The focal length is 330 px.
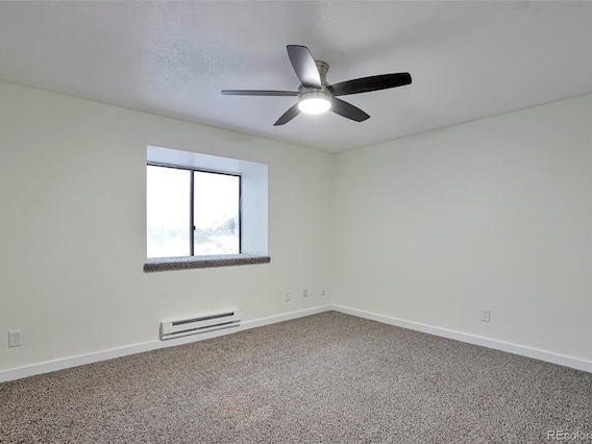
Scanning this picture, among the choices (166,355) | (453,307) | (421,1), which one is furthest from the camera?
(453,307)

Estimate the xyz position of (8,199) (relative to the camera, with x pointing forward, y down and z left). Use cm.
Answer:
(240, -17, 215)

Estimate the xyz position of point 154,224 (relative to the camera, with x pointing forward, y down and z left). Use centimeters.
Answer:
(380, 3, 164)

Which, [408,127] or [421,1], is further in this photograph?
[408,127]

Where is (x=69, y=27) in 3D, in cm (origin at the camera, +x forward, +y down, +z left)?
(177, -107, 124)

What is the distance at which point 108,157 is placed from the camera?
2881mm

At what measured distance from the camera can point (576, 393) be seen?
2.39m

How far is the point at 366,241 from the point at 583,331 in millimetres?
2205

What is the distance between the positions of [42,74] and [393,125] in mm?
3090

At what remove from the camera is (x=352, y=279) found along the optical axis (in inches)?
178

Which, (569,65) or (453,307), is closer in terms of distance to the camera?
(569,65)

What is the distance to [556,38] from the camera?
198 cm

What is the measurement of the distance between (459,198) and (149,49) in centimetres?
311

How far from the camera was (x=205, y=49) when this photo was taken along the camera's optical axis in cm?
201

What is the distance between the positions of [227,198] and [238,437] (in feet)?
10.2

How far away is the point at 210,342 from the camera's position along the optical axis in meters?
3.33

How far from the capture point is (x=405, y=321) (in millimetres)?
3942

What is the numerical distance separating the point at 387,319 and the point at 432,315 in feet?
1.84

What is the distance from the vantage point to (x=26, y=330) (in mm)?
2466

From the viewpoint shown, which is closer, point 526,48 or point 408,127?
point 526,48

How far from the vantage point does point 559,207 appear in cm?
293

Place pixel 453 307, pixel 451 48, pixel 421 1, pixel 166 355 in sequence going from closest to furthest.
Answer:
pixel 421 1
pixel 451 48
pixel 166 355
pixel 453 307

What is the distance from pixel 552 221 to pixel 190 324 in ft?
11.3
